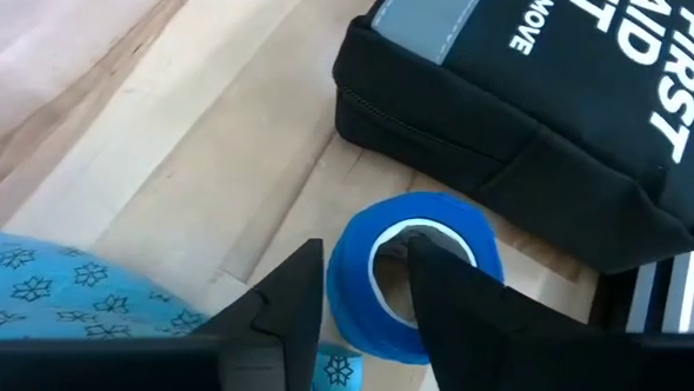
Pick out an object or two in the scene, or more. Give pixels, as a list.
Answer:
- small blue ring-shaped tub (353, 271)

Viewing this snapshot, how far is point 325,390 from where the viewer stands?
0.13 meters

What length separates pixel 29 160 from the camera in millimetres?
149

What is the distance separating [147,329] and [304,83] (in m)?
0.12

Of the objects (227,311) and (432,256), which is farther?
(432,256)

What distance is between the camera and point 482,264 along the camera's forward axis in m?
0.11

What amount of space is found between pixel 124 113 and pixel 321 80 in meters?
0.09

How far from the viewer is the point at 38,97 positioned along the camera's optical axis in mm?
158

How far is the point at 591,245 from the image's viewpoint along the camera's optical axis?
0.14 m

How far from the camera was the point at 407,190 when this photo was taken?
0.17m

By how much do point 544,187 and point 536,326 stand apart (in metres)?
0.08

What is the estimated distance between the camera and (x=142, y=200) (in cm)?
15.0

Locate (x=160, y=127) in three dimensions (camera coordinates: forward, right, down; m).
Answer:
(0.162, -0.080, -0.029)

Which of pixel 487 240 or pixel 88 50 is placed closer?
pixel 487 240

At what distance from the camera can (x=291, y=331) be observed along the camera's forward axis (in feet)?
0.21

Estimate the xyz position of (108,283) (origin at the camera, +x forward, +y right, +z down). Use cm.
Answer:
(11.7, -7.4, 2.7)

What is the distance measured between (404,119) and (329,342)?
3.38 inches
